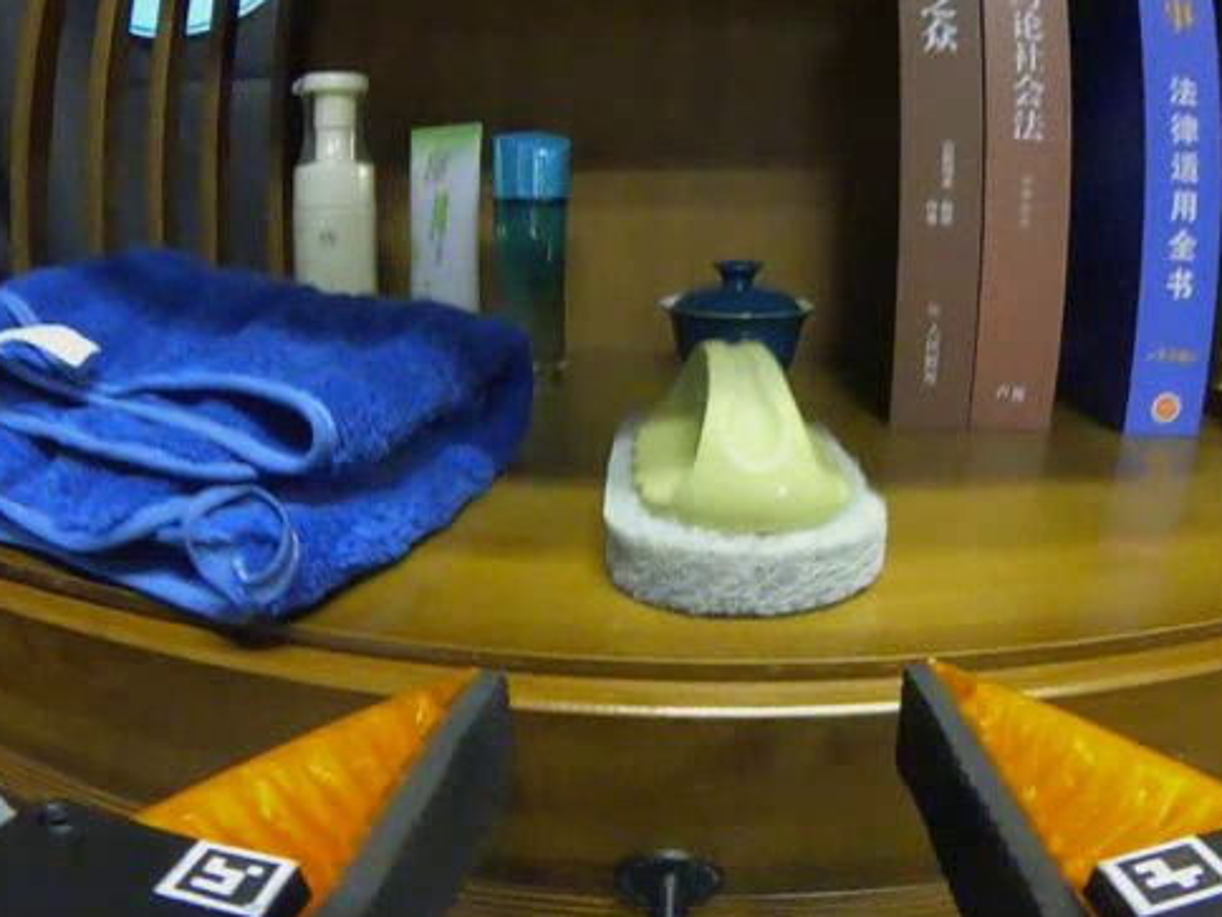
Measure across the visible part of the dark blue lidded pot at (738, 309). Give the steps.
Real size ≈ 6.9 cm
Edge pixels: (662, 302), (805, 318)
Apparent size = √((805 - 662)² + (318 - 302)²) = 144 px
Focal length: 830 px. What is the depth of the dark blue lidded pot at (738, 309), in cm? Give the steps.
Depth = focal length · real size / apparent size = 830 · 6.9 / 144 = 39.8 cm
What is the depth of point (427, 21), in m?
0.46
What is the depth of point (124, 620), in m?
0.16
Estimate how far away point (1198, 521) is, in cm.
23.3
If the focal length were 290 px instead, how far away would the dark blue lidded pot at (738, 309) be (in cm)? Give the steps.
Depth = focal length · real size / apparent size = 290 · 6.9 / 144 = 13.9 cm
